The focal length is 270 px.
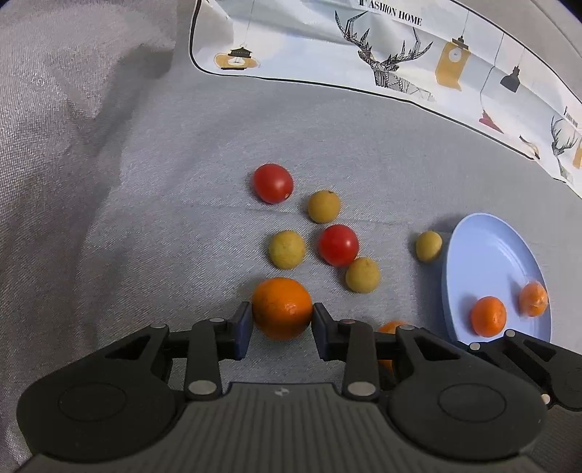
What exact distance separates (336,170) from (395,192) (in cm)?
6.6

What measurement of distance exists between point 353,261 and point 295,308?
0.075m

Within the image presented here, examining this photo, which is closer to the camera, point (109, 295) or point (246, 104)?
point (109, 295)

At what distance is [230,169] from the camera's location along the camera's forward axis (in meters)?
0.230

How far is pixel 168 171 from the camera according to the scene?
0.707 feet

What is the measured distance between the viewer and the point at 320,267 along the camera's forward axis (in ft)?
0.676

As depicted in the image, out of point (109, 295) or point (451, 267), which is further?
point (451, 267)

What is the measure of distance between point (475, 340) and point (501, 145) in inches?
15.39

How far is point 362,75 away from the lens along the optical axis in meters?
0.349

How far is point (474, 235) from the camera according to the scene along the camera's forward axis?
9.38 inches

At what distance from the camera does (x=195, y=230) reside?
19.9 cm

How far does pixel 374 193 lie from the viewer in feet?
0.819

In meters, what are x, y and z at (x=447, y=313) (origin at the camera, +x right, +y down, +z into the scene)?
(0.130, 0.056, 0.181)

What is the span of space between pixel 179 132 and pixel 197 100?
0.187 feet

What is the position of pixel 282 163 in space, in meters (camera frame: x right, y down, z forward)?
(-0.001, -0.074, 0.244)

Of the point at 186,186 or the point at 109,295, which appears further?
the point at 186,186

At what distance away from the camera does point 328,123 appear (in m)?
0.281
